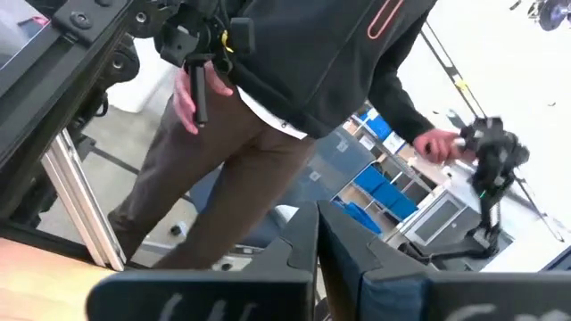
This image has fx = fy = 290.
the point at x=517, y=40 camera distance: 9 ft
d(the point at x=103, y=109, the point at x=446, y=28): 12 ft
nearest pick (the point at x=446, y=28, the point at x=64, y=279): the point at x=64, y=279
